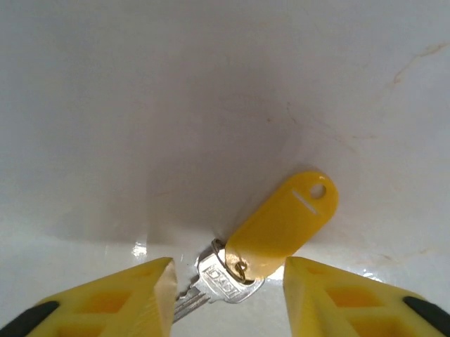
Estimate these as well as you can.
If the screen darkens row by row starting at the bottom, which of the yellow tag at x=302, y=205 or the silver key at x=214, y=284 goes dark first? the silver key
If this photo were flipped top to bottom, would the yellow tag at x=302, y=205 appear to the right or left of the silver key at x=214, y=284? right
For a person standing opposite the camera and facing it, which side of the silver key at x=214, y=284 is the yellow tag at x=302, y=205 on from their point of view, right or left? left
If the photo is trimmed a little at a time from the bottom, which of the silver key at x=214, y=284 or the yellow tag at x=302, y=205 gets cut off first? the silver key
